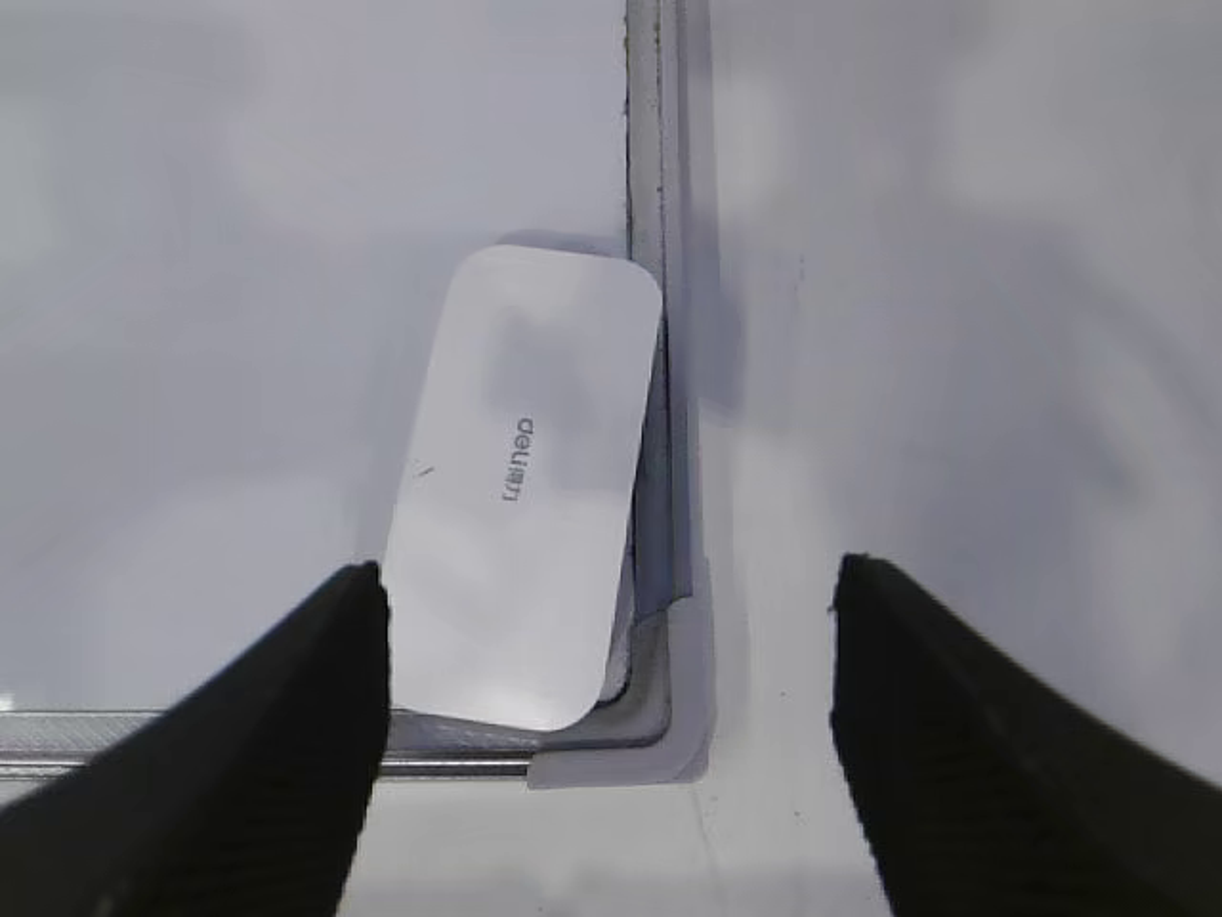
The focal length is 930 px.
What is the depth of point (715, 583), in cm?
27.4
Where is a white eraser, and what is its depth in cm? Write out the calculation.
Pixel: (516, 495)
Edges: (479, 719), (551, 251)
Size in pixels = √((551 - 479)² + (719 - 251)²) = 474 px
Physical size ≈ 12.8 cm
Depth = focal length × physical size / size in pixels = 930 × 12.8 / 474 = 25.1 cm
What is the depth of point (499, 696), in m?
0.231
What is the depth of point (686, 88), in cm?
32.0
